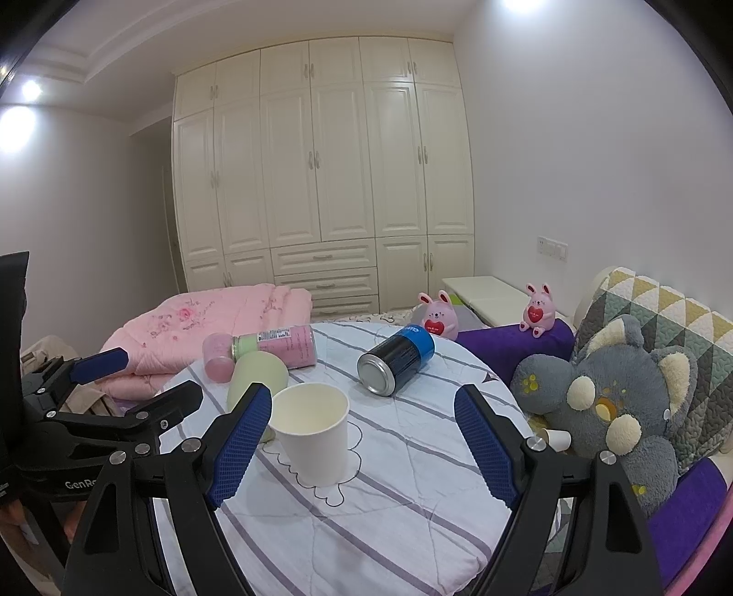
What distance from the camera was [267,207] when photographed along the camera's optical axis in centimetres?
189.3

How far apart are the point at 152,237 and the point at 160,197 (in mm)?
556

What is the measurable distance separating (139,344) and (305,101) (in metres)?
1.897

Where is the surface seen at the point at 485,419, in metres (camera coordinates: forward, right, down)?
(0.089, 0.044, 0.037)

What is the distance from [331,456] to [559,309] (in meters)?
1.336

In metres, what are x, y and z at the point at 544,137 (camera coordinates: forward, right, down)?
(0.964, 0.893, -0.866)

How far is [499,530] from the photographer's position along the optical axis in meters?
0.167

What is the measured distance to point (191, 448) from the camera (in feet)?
0.235

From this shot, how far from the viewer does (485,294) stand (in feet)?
4.872

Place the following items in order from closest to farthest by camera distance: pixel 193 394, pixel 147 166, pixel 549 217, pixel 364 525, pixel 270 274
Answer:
1. pixel 193 394
2. pixel 364 525
3. pixel 549 217
4. pixel 270 274
5. pixel 147 166

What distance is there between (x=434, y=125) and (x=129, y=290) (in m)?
3.221

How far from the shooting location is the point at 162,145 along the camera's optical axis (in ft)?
7.800

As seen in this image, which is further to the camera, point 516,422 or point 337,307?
point 337,307

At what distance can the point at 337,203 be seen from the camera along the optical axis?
1919 millimetres

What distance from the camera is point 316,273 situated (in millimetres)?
2086

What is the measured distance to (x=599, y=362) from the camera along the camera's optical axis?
0.531 metres

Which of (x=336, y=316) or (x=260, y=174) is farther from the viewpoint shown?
(x=336, y=316)
